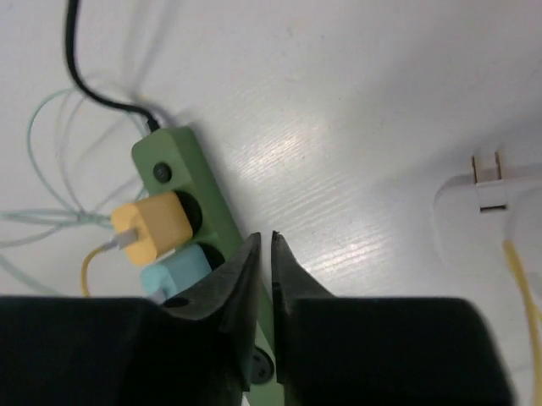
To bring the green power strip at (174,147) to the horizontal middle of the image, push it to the right.
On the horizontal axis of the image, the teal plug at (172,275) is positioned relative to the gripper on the left.
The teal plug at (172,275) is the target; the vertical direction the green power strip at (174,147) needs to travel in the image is down.
